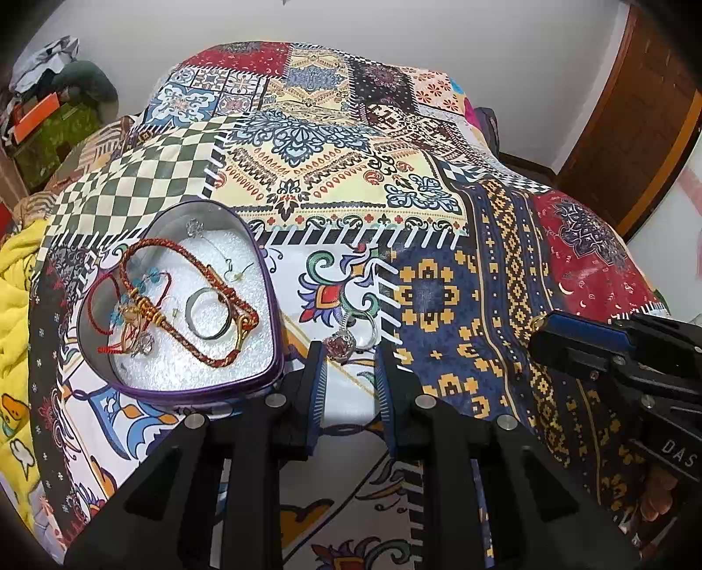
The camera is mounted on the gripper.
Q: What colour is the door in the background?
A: Brown
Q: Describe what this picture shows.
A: A black gripper reaches over a bed with a colourful patchwork-patterned cover, with a ring at its fingertips and an open heart-shaped box of jewellery beside it.
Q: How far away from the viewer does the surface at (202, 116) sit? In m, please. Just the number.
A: 0.336
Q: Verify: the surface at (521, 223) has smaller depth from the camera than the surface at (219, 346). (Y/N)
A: N.
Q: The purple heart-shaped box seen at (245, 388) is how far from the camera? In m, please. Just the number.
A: 0.084
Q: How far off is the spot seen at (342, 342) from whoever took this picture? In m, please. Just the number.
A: 0.131
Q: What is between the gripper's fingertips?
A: A ring
